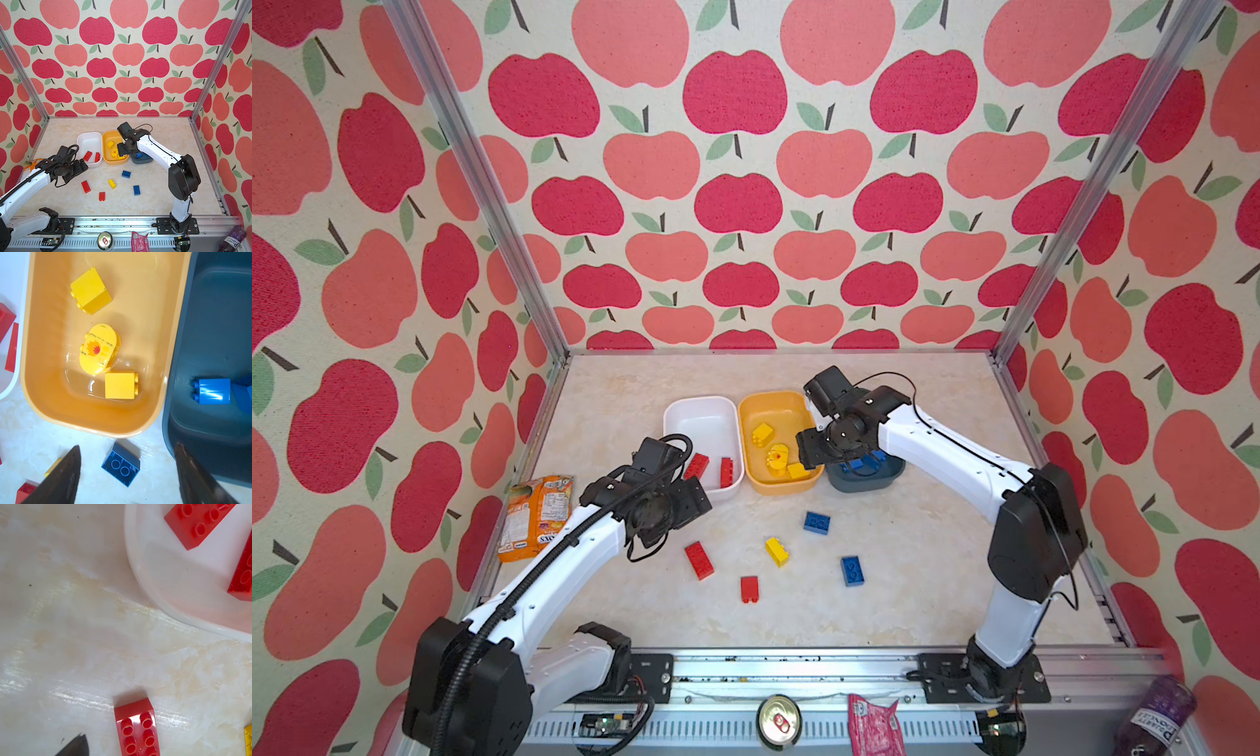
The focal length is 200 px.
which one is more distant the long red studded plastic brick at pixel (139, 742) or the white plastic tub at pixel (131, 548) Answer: The long red studded plastic brick
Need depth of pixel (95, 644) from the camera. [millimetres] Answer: 175 mm
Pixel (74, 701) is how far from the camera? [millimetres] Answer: 181 mm
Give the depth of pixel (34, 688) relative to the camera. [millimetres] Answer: 175 mm
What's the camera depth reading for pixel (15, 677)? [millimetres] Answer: 172 mm
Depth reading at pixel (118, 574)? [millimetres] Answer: 167 mm
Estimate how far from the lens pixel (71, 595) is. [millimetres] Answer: 166 mm
